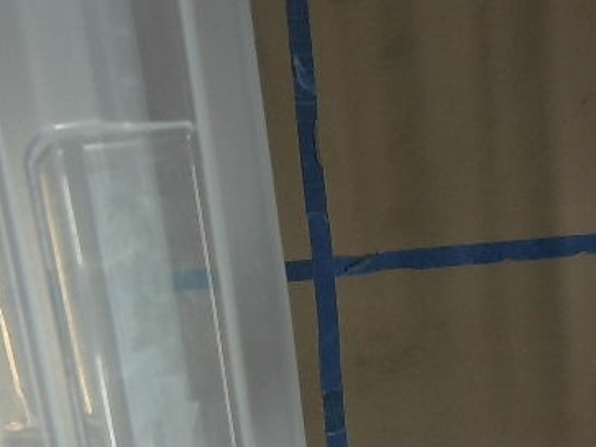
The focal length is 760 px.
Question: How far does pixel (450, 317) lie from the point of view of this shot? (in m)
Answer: 0.362

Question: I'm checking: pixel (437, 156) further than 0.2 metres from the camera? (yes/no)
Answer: yes

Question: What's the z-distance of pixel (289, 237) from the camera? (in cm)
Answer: 35.4

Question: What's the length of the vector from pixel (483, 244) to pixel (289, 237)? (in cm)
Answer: 9.0

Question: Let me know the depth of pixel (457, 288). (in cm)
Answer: 35.9

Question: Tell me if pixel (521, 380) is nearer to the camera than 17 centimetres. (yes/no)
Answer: no

